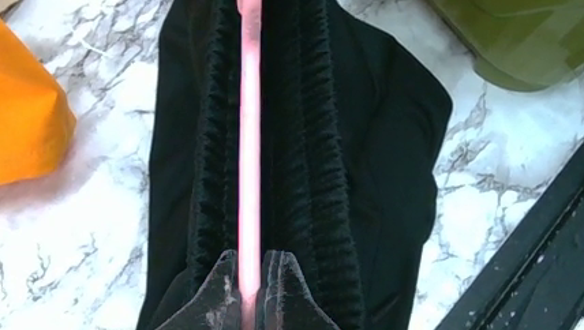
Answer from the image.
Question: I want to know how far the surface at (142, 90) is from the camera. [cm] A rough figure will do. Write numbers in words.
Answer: forty-one centimetres

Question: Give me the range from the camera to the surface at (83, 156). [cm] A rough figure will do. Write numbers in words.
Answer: thirty-nine centimetres

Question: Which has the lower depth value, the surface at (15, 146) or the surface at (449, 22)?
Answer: the surface at (15, 146)

